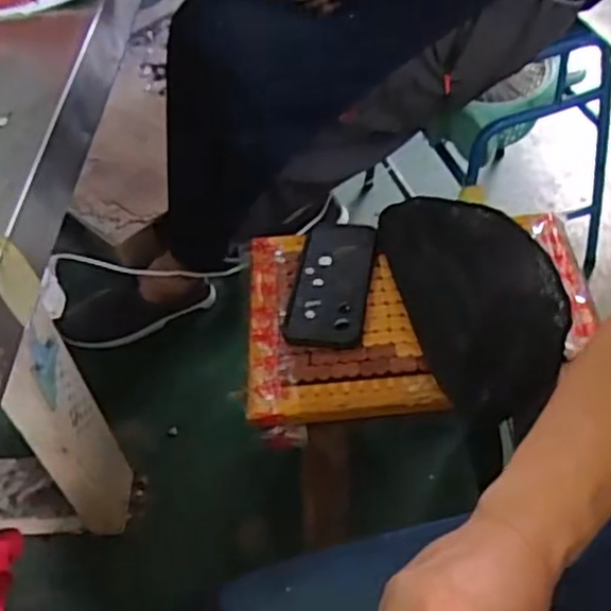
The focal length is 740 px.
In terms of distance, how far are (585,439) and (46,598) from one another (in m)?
0.907

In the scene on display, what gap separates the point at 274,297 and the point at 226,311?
0.632 metres

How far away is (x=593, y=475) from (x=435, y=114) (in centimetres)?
74.2

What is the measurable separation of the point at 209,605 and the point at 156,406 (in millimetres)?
346

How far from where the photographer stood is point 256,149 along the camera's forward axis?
1.070 metres

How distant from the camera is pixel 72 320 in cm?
136.7

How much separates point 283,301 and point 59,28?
37.6cm

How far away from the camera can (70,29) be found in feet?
2.638

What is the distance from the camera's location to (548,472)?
40.1 centimetres

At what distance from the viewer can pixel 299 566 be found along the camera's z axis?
540 millimetres

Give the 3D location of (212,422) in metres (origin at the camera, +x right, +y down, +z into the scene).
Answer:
(-0.154, 0.195, 1.245)

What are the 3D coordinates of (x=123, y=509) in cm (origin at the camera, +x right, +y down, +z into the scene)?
(-26.2, 29.4, 108.5)

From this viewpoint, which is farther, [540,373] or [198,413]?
[198,413]

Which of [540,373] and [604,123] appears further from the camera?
[604,123]

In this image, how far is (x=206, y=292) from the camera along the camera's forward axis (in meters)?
1.407

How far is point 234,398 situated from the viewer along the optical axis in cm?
127.2

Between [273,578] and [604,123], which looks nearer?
[273,578]

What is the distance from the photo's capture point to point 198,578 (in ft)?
3.575

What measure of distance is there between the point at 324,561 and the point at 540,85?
0.954 m

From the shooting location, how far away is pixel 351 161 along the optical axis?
106.3 centimetres

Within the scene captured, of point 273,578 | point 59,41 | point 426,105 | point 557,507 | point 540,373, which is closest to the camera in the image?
point 557,507

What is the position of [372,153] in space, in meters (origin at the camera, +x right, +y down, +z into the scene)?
(0.099, -0.222, 1.074)

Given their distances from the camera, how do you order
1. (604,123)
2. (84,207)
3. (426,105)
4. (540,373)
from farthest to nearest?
(84,207) → (604,123) → (426,105) → (540,373)
